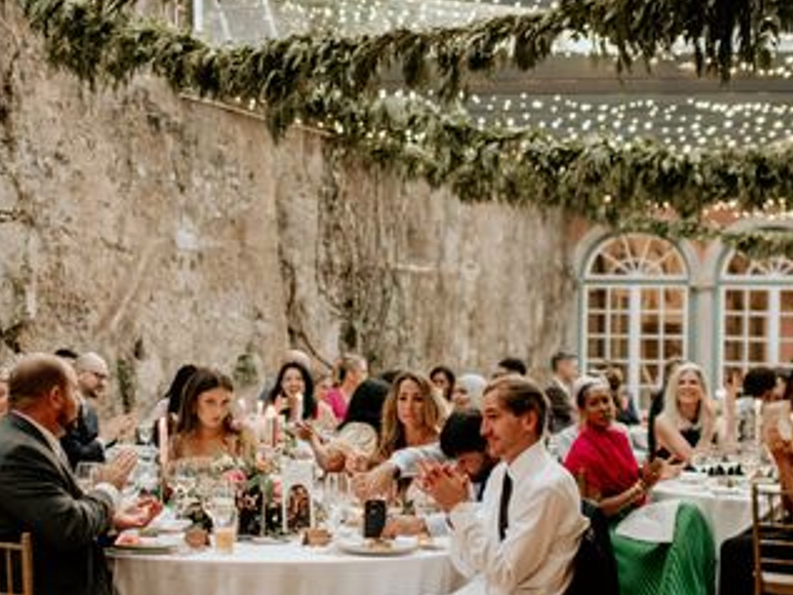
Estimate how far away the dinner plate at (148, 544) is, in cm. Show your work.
Edges: (114, 541), (183, 544)
Real span ≈ 22.1 cm
Span in pixels = √((183 − 114)² + (544 − 541)²) = 69 px
Focal length ≈ 1600 px
Depth = focal length × real span ÷ span in pixels = 1600 × 22.1 ÷ 69 = 512.5 cm
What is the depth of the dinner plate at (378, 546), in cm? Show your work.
Edges: (336, 544), (418, 549)
Real span ≈ 26.1 cm
Span in pixels = √((418 − 336)² + (549 − 544)²) = 82 px
Depth = focal length × real span ÷ span in pixels = 1600 × 26.1 ÷ 82 = 509.3 cm
